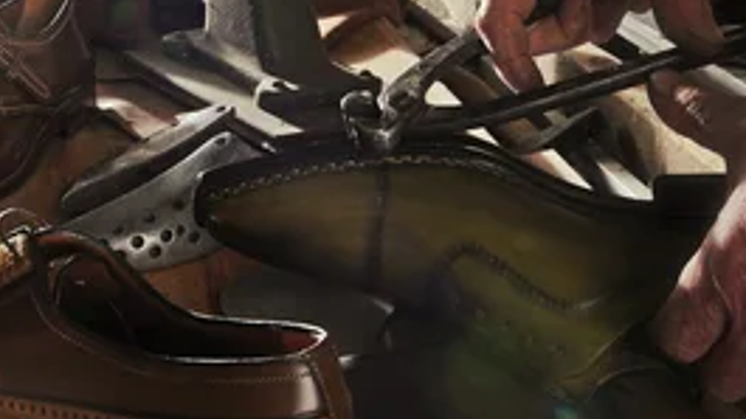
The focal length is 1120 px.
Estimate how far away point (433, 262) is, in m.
0.783
